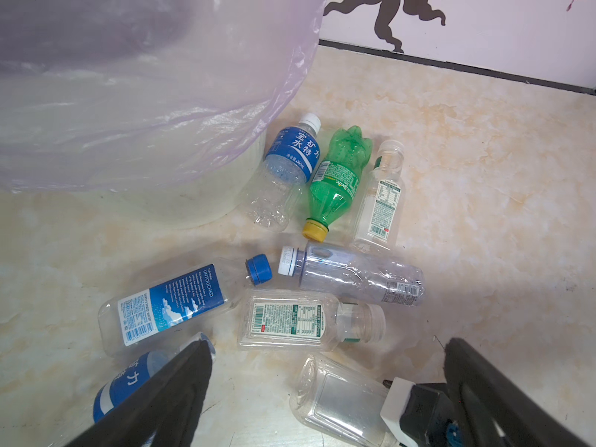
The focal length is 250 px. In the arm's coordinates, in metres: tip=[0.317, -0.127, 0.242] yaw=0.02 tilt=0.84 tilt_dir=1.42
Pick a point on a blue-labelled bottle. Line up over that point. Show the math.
Blue-labelled bottle: pixel (297, 166)
Spot straight below the gripper: (291, 330)
Error right in the image ≈ 0.001 m
Error up in the image ≈ 0.177 m
Image right, in the arm's axes = (cos(yaw), sin(yaw)) = (cos(0.02), sin(0.02)) = (1.000, 0.020)
Image up, in the arm's axes = (-sin(yaw), cos(yaw)) = (-0.020, 1.000)
Move = error right × image right + error up × image up = 0.001 × (1.000, 0.020) + 0.177 × (-0.020, 1.000) = (-0.003, 0.177) m
Target = tip + move = (0.317, -0.127) + (-0.003, 0.177) = (0.314, 0.050) m
Length of the move = √((-0.003)² + 0.177²) = 0.177 m
Lined up before the move (within 0.02 m)? 0.177 ≥ 0.02, so no
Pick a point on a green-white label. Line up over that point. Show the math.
Green-white label: pixel (332, 173)
Spot straight below the gripper: (291, 330)
Error right in the image ≈ 0.046 m
Error up in the image ≈ 0.173 m
Image right, in the arm's axes = (cos(yaw), sin(yaw)) = (cos(0.02), sin(0.02)) = (1.000, 0.020)
Image up, in the arm's axes = (-sin(yaw), cos(yaw)) = (-0.020, 1.000)
Move = error right × image right + error up × image up = 0.046 × (1.000, 0.020) + 0.173 × (-0.020, 1.000) = (0.043, 0.174) m
Target = tip + move = (0.317, -0.127) + (0.043, 0.174) = (0.360, 0.047) m
Length of the move = √(0.043² + 0.174²) = 0.179 m
Lined up before the move (within 0.02 m)? 0.179 ≥ 0.02, so no
